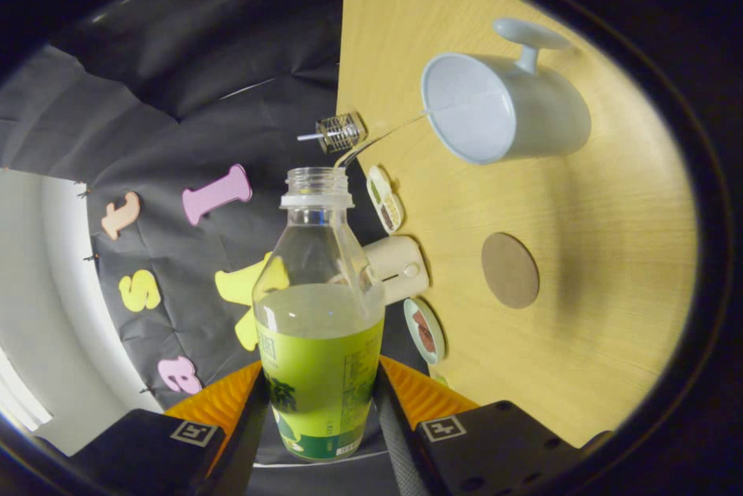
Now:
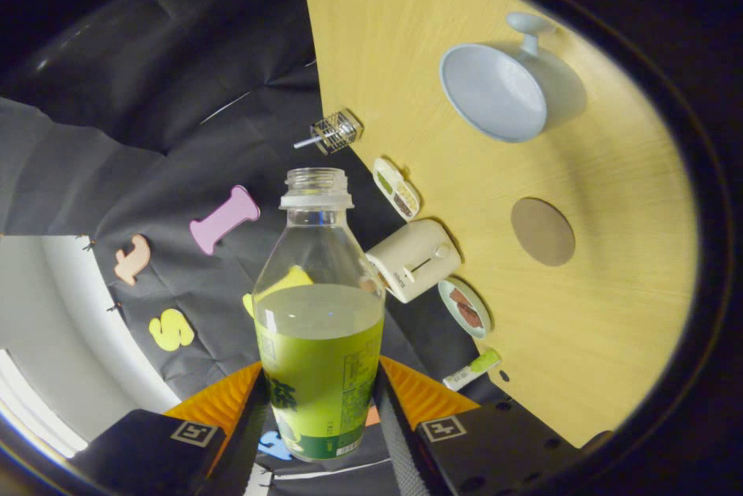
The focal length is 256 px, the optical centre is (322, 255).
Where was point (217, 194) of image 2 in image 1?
[216, 168]
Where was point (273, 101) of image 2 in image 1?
[295, 91]
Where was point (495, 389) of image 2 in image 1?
hidden
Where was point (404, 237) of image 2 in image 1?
[380, 249]
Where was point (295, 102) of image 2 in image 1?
[314, 96]
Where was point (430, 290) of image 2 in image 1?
[393, 307]
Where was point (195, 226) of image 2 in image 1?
[187, 195]
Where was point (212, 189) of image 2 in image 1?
[213, 163]
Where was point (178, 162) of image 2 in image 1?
[188, 131]
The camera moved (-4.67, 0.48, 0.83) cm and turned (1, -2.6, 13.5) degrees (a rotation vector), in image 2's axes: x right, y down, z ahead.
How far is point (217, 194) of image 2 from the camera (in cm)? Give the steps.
In image 1: (216, 168)
Lens distortion: too large to triangulate
Depth ≈ 86.9 cm
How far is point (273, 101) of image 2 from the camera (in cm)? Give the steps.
In image 1: (295, 91)
Lens distortion: too large to triangulate
Depth ≈ 80.6 cm
